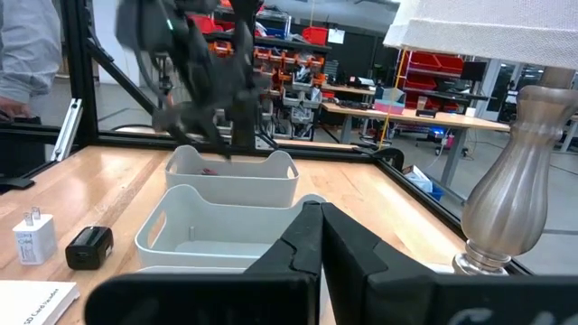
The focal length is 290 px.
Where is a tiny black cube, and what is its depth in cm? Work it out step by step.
Pixel: (88, 248)
Opposite edges: (89, 227), (89, 269)
Span in pixels = 269 - 227 = 42 px
True span ≈ 4.7 cm
Depth = focal length · true span / span in pixels = 290 · 4.7 / 42 = 32.5 cm
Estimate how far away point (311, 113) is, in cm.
220.5
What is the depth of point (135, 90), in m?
0.645
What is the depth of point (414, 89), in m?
3.479
